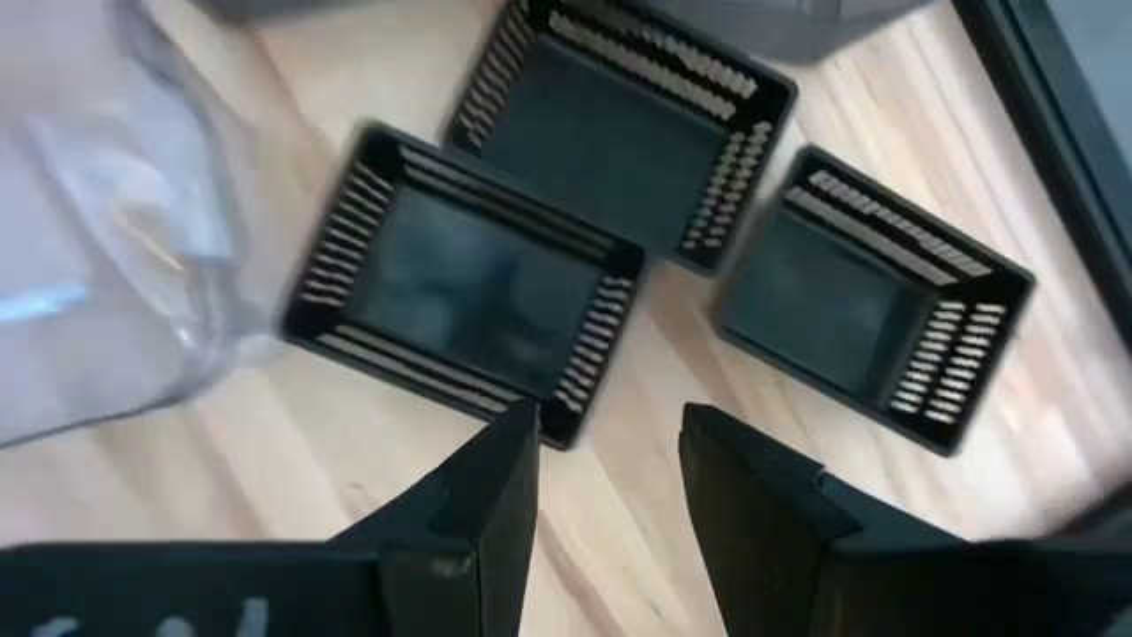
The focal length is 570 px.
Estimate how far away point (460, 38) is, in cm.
33.0
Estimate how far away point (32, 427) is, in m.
0.303
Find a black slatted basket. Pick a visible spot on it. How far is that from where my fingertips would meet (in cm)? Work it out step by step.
Where the fingertips would meet: at (617, 418), depth ≈ 10.9 cm
Black slatted basket: at (466, 291), depth ≈ 33.1 cm
Ahead = object depth − fingertip depth = 33.1 − 10.9 = 22.2 cm
Right of the fingertips ≈ -6.6 cm
Down from the fingertips ≈ -3.6 cm
Total distance = √(ahead² + right² + down²) = √(22.2² + (-6.6)² + (-3.6)²) = 23.4 cm
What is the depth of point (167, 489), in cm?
31.2
